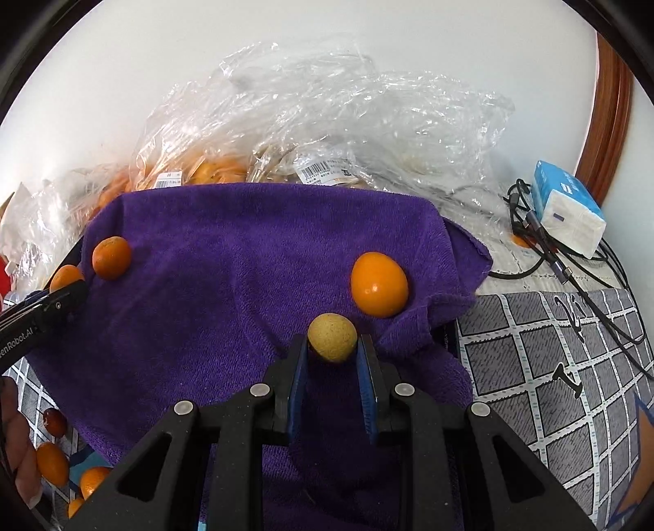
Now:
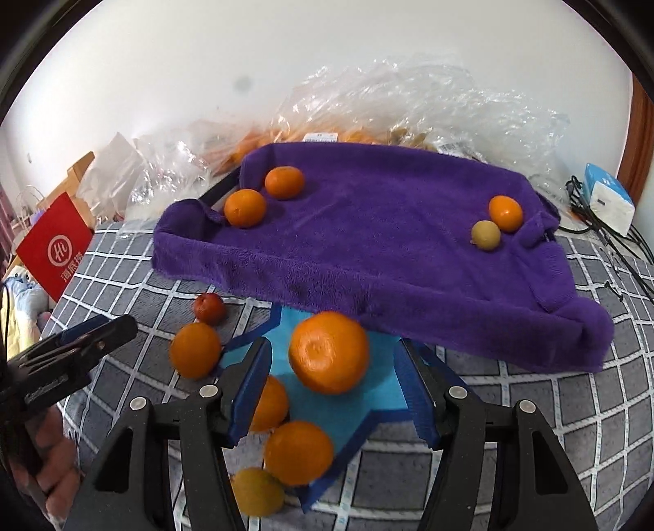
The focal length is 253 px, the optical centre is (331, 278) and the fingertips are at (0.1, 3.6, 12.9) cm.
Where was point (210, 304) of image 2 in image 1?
[51, 422]
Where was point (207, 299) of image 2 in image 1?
[49, 416]
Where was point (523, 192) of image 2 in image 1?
[425, 232]
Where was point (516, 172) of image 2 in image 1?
[424, 194]
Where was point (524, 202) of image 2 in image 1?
[421, 256]
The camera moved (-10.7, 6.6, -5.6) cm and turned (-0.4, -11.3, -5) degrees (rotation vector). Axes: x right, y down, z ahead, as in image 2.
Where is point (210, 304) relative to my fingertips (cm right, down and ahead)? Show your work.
Same point in image 1: (51, 422)
Lens distortion: too large to triangulate
Estimated depth ≈ 15.5 cm
Right of the camera ≈ -8.1 cm
Down from the camera ≈ 1.8 cm
Offset = (right, down, depth) - fingertips = (-8.1, 1.8, 15.5) - (0.1, 3.6, 12.9) = (-8.2, -1.8, 2.6) cm
Between the fingers? no
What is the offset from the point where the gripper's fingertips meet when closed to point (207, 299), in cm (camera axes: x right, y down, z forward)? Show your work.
Same point in image 1: (49, 416)
Lens distortion: too large to triangulate
Estimated depth ≈ 15.6 cm
Right of the camera ≈ -8.4 cm
Down from the camera ≈ 1.4 cm
Offset = (right, down, depth) - fingertips = (-8.4, 1.4, 15.6) - (0.1, 3.6, 12.9) = (-8.5, -2.2, 2.7) cm
Between the fingers? no
